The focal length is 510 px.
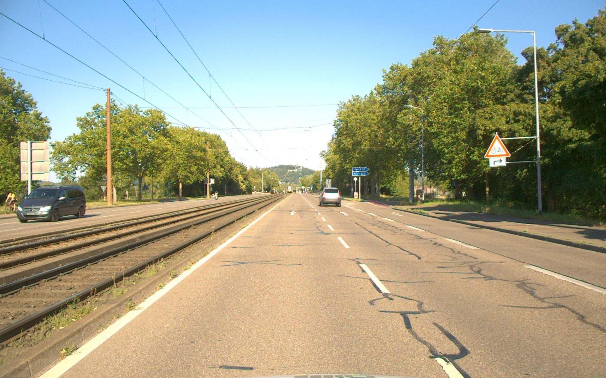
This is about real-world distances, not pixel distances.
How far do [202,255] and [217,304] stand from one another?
4756mm

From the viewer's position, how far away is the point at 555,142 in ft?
79.5

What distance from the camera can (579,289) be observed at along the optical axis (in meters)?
8.00

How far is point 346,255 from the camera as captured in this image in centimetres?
1181

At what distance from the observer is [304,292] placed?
756 centimetres

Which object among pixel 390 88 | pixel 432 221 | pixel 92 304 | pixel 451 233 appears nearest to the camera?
pixel 92 304

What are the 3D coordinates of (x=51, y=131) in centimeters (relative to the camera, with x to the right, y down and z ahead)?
(-3146, -634, 6249)

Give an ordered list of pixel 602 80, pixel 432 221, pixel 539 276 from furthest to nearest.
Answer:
pixel 432 221
pixel 602 80
pixel 539 276

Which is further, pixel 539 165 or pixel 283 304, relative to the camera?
pixel 539 165

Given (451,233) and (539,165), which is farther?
(539,165)

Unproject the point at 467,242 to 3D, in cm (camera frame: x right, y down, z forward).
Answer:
(477, 160, 1520)

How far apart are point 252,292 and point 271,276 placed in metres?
1.34

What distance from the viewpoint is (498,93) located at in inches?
1572

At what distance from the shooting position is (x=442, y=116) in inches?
1597

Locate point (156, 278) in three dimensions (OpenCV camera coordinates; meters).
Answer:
(-2.35, 1.37, 7.88)

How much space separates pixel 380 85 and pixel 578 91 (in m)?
45.3

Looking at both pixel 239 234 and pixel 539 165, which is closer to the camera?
pixel 239 234

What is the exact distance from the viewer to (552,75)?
31414 mm

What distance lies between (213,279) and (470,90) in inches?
1367

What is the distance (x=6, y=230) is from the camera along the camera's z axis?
2234 centimetres

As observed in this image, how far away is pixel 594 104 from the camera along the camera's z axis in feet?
53.0

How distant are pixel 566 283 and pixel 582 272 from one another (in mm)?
1464

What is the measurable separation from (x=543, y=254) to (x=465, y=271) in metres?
3.71
